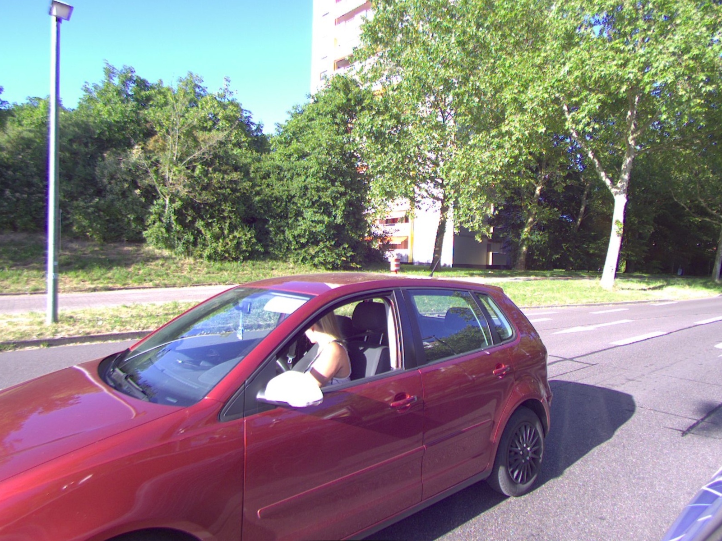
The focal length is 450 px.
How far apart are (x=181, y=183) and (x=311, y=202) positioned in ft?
19.6

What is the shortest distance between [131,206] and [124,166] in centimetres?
179

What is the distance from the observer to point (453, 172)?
70.5ft

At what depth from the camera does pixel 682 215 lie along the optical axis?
47167 millimetres

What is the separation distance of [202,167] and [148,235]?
4.06 meters

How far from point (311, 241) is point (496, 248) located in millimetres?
35771

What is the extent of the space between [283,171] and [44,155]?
10.2 m

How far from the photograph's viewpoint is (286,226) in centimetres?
2154

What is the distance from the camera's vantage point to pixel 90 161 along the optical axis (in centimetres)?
2063

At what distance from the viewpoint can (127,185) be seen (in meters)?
19.5

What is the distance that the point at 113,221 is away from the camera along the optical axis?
63.0ft

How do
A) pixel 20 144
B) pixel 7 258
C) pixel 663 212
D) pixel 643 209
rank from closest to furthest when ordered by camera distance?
pixel 7 258 → pixel 20 144 → pixel 643 209 → pixel 663 212

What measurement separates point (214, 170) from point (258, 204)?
2634 mm

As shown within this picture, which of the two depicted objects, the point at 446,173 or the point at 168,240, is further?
the point at 446,173

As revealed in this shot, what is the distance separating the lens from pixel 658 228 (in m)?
50.3

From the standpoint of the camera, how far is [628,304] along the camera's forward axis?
17.8m

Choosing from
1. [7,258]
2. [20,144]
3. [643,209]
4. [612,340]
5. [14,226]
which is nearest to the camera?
[612,340]

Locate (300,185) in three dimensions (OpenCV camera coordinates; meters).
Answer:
(-3.01, -4.07, 22.11)

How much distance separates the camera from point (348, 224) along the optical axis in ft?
77.4

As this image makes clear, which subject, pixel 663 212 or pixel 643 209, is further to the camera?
pixel 663 212

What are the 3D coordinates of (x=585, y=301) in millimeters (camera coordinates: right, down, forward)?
(8887, 1194, 17921)

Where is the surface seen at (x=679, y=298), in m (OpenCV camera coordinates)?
(15.38, 1.28, 21.85)

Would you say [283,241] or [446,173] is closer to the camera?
[283,241]
